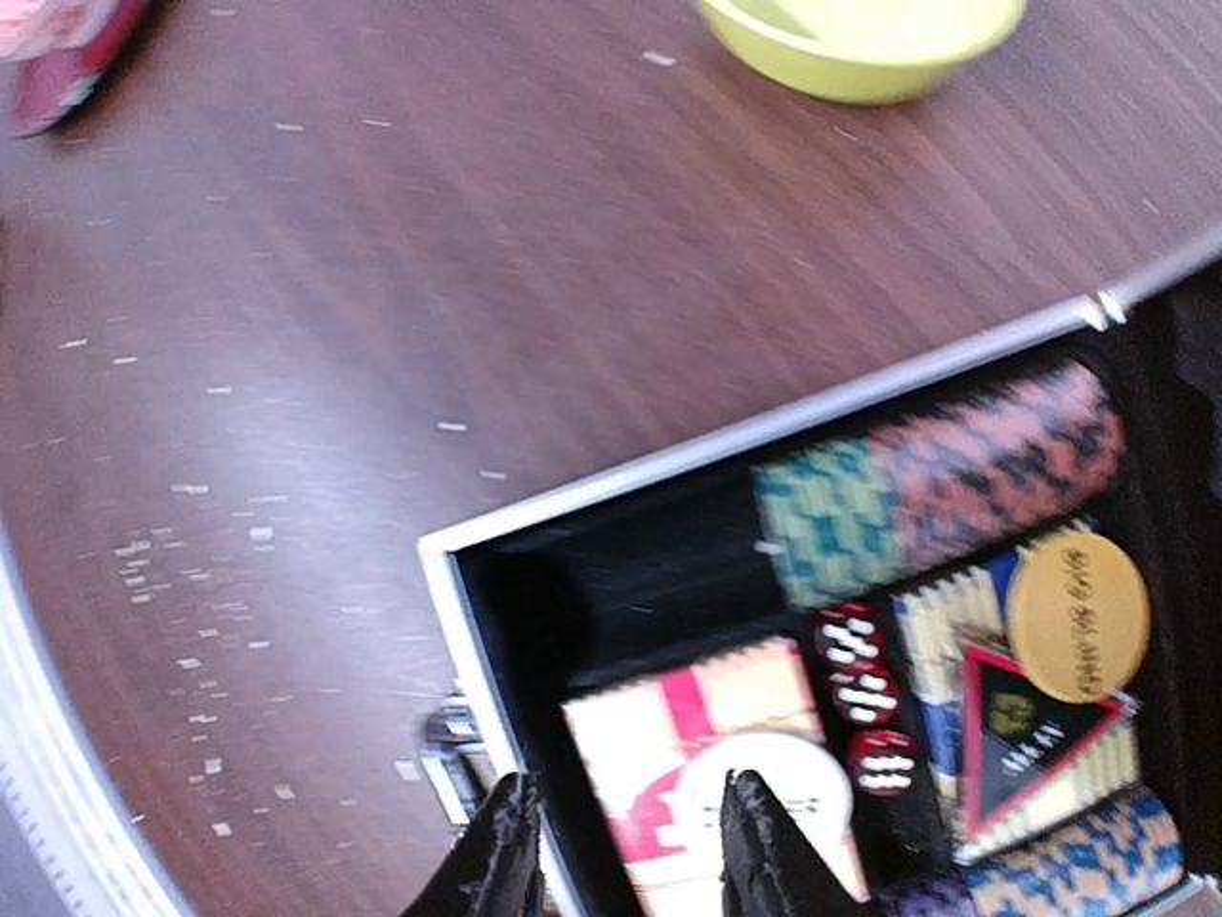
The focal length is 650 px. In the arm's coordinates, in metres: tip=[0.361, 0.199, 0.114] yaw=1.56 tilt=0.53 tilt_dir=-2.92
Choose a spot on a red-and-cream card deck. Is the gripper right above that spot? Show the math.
Red-and-cream card deck: at (667, 736)
Going straight down, the gripper lands at: (669, 681)
Gap right in the image ≈ -0.001 m
Gap up in the image ≈ -0.016 m
Image right, in the arm's axes = (cos(yaw), sin(yaw)) = (cos(1.56), sin(1.56)) = (0.011, 1.000)
Image up, in the arm's axes = (-sin(yaw), cos(yaw)) = (-1.000, 0.011)
Move = gap right × image right + gap up × image up = -0.001 × (0.011, 1.000) + (-0.016) × (-1.000, 0.011) = (0.016, -0.001) m
New position = tip + move = (0.361, 0.199) + (0.016, -0.001) = (0.377, 0.198) m
Length of the move = √(0.016² + (-0.001)²) = 0.016 m
Lined up (within 0.02 m)? 0.016 < 0.02, so yes
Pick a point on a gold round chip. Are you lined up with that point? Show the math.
Gold round chip: at (1079, 614)
Going straight down, the gripper lands at: (669, 681)
Gap right in the image ≈ 0.114 m
Gap up in the image ≈ 0.013 m
Image right, in the arm's axes = (cos(yaw), sin(yaw)) = (cos(1.56), sin(1.56)) = (0.011, 1.000)
Image up, in the arm's axes = (-sin(yaw), cos(yaw)) = (-1.000, 0.011)
Move = gap right × image right + gap up × image up = 0.114 × (0.011, 1.000) + 0.013 × (-1.000, 0.011) = (-0.012, 0.114) m
New position = tip + move = (0.361, 0.199) + (-0.012, 0.114) = (0.349, 0.313) m
Length of the move = √((-0.012)² + 0.114²) = 0.115 m
Lined up (within 0.02 m)? 0.115 ≥ 0.02, so no
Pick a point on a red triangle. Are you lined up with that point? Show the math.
Red triangle: at (1032, 723)
Going straight down, the gripper lands at: (669, 681)
Gap right in the image ≈ 0.100 m
Gap up in the image ≈ -0.015 m
Image right, in the arm's axes = (cos(yaw), sin(yaw)) = (cos(1.56), sin(1.56)) = (0.011, 1.000)
Image up, in the arm's axes = (-sin(yaw), cos(yaw)) = (-1.000, 0.011)
Move = gap right × image right + gap up × image up = 0.100 × (0.011, 1.000) + (-0.015) × (-1.000, 0.011) = (0.016, 0.100) m
New position = tip + move = (0.361, 0.199) + (0.016, 0.100) = (0.377, 0.299) m
Length of the move = √(0.016² + 0.100²) = 0.101 m
Lined up (within 0.02 m)? 0.101 ≥ 0.02, so no
